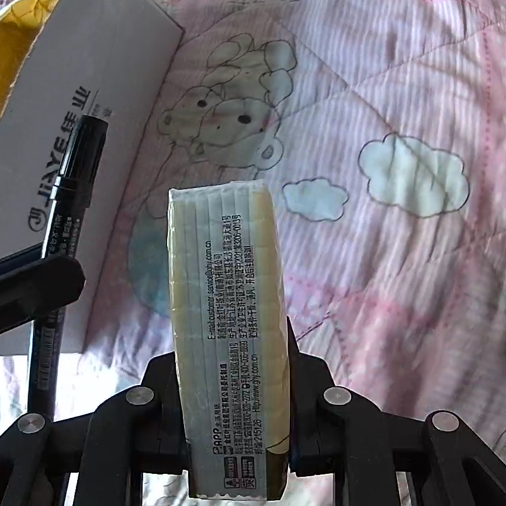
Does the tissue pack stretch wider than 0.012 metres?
yes
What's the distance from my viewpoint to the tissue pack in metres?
Close to 0.074 metres.
